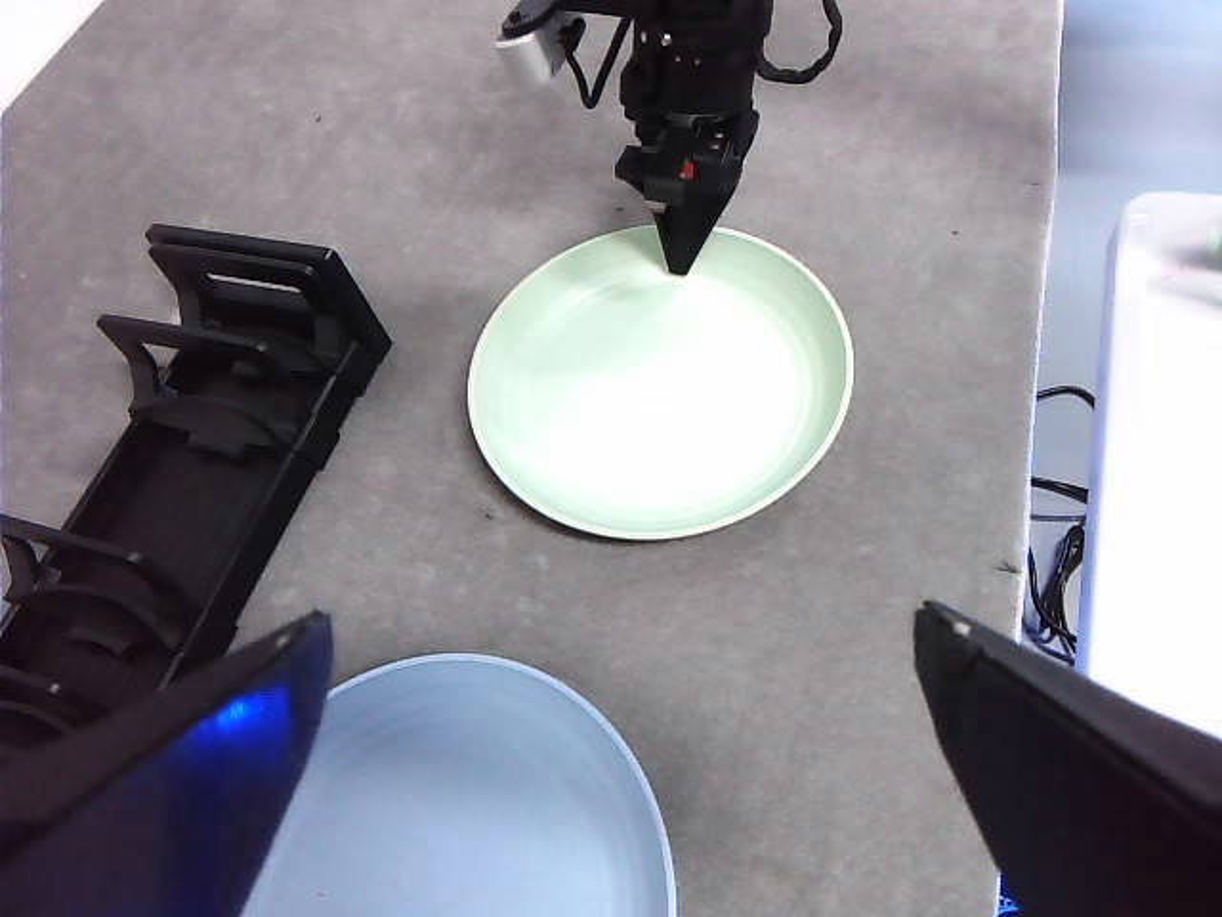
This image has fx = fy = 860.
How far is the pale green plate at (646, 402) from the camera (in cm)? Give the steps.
True span ≈ 19.8 cm
Edge pixels: (468, 383), (850, 383)
Span in pixels = 850 - 468 = 382 px
Distance from the camera = focal length · true span / span in pixels = 860 · 19.8 / 382 = 44.6 cm
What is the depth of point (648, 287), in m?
0.505
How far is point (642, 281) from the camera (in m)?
0.507
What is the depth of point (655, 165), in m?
0.443
